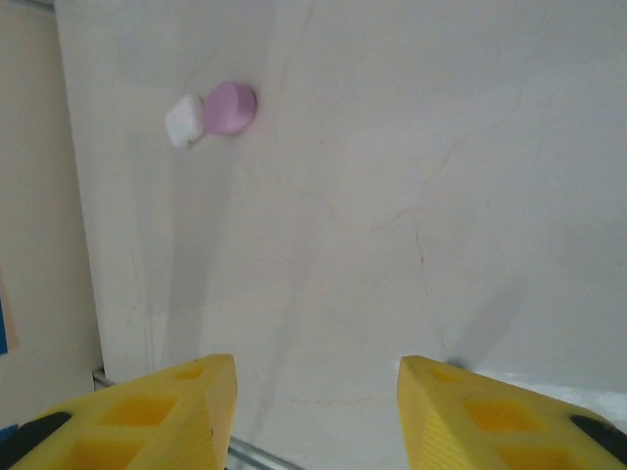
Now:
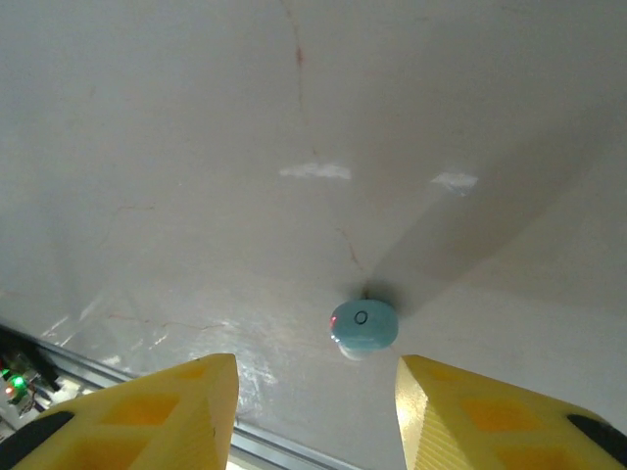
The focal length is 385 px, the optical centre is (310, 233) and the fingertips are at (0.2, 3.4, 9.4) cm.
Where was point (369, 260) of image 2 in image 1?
[449, 338]
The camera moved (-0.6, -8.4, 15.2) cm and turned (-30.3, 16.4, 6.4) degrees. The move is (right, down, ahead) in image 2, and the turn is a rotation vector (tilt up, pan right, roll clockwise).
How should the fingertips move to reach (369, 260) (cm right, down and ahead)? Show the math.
Same point in image 1: (449, 338)
Lens distortion: small
With the camera's turn undone = (449, 338) rotated by (30.3, -16.4, -6.4) degrees = (330, 119)
Parallax in y = 119 − 260 = -141 px
Pixels from centre = 119 − 233 = -114 px
Depth = (focal length × move down − pixels from centre × move ahead) ÷ parallax = (385 × (-8.4) − (-114) × 15.2) ÷ (-141) = (-3234 − (-1732.8)) ÷ (-141) = -1501.2 ÷ (-141) = 10.6 cm
Right of the camera = (x − centre x) × depth ÷ focal length = (369 − 310) × 10.6 ÷ 385 = 1.6 cm
Down from the camera = (y − centre y) × depth ÷ focal length = (260 − 233) × 10.6 ÷ 385 = 0.7 cm
From the fingertips = (right, down, depth) − fingertips = (1.6, 0.7, 10.6) − (0.2, 3.4, 9.4) = (1.4, -2.7, 1.2) cm
Between the fingers? no
